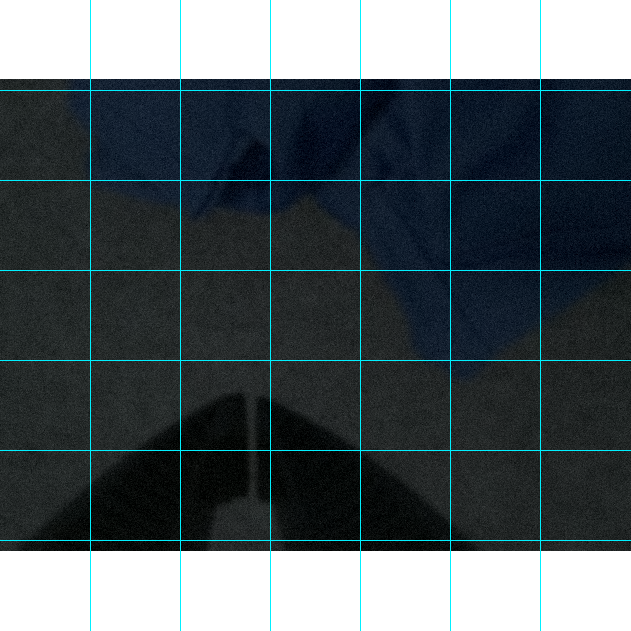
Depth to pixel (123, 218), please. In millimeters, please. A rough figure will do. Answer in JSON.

{"estimate_mm": 299}

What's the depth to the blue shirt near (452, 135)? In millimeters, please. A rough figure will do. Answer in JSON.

{"estimate_mm": 202}

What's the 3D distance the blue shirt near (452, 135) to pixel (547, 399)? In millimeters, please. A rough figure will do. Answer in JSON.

{"estimate_mm": 108}

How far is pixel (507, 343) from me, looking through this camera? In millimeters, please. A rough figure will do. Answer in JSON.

{"estimate_mm": 236}

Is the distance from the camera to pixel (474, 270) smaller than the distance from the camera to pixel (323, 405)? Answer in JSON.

{"estimate": true}

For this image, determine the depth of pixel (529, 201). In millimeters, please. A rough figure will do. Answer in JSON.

{"estimate_mm": 206}

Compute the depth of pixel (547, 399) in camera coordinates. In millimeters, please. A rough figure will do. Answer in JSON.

{"estimate_mm": 252}

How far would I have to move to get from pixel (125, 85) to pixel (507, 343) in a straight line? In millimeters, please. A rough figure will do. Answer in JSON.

{"estimate_mm": 182}

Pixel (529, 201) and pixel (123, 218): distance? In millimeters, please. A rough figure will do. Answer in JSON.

{"estimate_mm": 178}

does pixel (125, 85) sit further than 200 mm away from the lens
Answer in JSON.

{"estimate": true}

